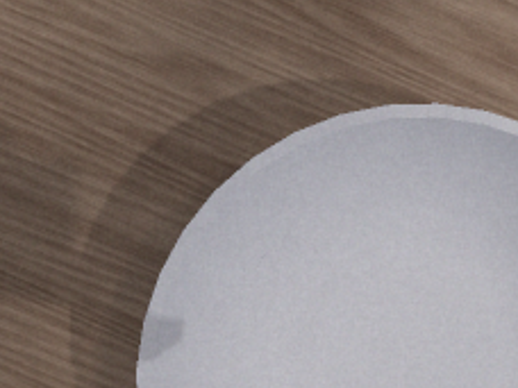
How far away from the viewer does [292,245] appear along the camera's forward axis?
0.742ft

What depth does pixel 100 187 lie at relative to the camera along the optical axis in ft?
0.765

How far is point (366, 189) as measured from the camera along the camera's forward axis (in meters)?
0.222

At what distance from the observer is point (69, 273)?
0.235 meters

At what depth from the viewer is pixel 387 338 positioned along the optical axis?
0.758 feet

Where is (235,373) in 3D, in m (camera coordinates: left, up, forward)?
(0.006, -0.044, 0.227)

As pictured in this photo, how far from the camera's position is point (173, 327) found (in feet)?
0.687

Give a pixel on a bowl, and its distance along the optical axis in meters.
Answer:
(423, 336), 0.231 meters

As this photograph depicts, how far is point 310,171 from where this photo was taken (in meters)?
0.212

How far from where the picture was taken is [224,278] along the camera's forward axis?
0.716 feet
